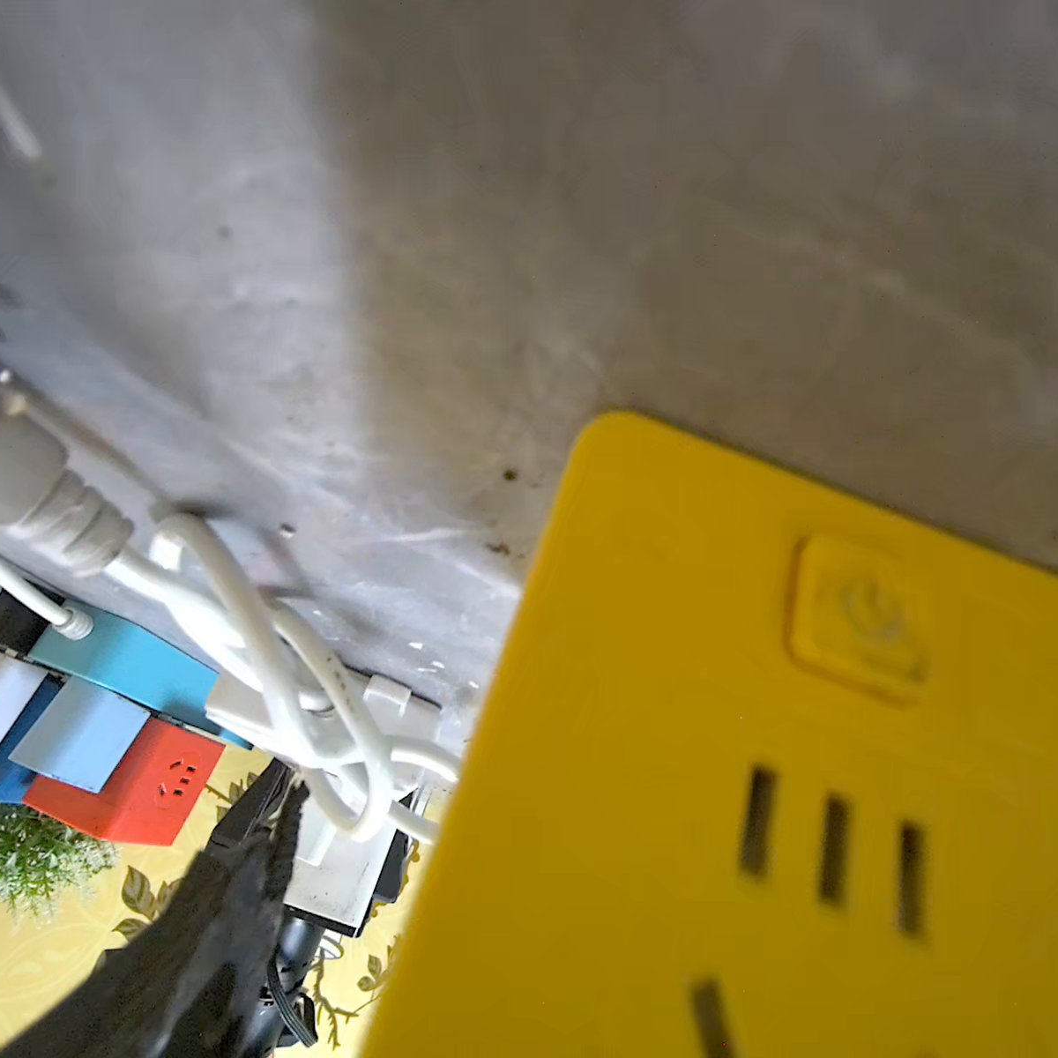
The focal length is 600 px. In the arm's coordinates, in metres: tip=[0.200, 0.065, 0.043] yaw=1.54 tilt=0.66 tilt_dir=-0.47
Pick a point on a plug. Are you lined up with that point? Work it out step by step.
Plug: pixel (836, 778)
Going straight down, the gripper lands at: (621, 633)
Error right in the picture ≈ 0.020 m
Error up in the picture ≈ 0.056 m (as if seen from straight overhead; perspective puts the point's pixel below the landing spot)
Picture right, in the arm's axes = (cos(yaw), sin(yaw)) = (cos(1.54), sin(1.54)) = (0.031, 1.000)
Picture up, in the arm's axes = (-sin(yaw), cos(yaw)) = (-1.000, 0.031)
Move = error right × picture right + error up × picture up = 0.020 × (0.031, 1.000) + 0.056 × (-1.000, 0.031) = (-0.055, 0.022) m
Target = tip + move = (0.200, 0.065) + (-0.055, 0.022) = (0.145, 0.087) m
Distance to move = √((-0.055)² + 0.022²) = 0.059 m
Lined up (within 0.02 m)? 0.059 ≥ 0.02, so no
